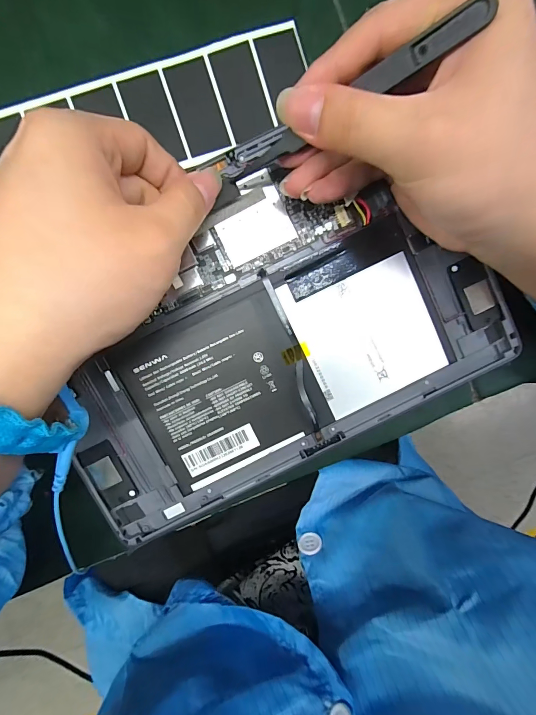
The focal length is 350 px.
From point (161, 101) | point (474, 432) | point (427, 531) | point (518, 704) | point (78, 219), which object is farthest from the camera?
point (474, 432)

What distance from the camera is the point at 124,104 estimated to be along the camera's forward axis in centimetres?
20.9

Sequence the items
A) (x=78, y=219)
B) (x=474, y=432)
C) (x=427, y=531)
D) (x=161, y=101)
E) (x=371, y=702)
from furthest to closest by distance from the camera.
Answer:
1. (x=474, y=432)
2. (x=427, y=531)
3. (x=161, y=101)
4. (x=371, y=702)
5. (x=78, y=219)

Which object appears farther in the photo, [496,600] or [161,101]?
[161,101]

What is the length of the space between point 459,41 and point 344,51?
0.040 meters

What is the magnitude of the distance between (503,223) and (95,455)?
22.7 cm

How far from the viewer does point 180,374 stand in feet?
0.646

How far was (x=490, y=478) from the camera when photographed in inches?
40.99

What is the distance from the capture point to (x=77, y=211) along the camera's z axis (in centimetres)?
12.3

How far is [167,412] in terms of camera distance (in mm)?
198

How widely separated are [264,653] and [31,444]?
20.6 centimetres

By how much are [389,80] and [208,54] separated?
0.410 feet

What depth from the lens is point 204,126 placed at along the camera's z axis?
0.213 m

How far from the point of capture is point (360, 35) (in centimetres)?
13.6

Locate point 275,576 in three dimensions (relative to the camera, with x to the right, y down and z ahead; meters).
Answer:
(0.006, 0.195, 0.305)

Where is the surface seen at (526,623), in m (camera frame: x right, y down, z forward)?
(0.126, 0.130, 0.165)

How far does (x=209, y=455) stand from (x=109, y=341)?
0.308 ft

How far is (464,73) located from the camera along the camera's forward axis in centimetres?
12.8

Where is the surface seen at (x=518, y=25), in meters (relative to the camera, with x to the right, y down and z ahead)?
(0.084, -0.111, 0.123)

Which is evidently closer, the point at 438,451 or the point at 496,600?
the point at 496,600

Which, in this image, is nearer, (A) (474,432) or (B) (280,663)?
(B) (280,663)

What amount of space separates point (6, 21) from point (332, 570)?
1.322 ft

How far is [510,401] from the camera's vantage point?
38.92 inches
